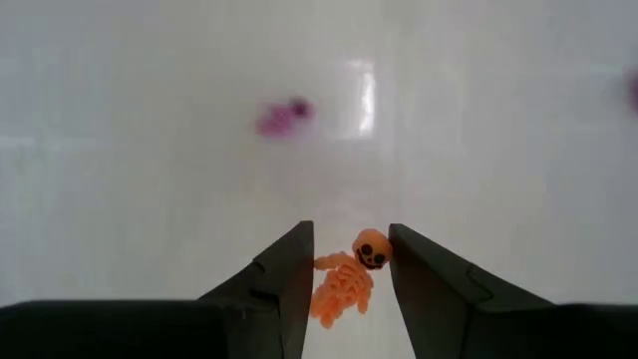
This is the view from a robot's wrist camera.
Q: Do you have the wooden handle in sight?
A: no
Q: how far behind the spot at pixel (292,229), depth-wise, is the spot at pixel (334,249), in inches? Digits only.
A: 4.8
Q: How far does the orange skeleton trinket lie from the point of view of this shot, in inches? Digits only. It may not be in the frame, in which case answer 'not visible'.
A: 4.0
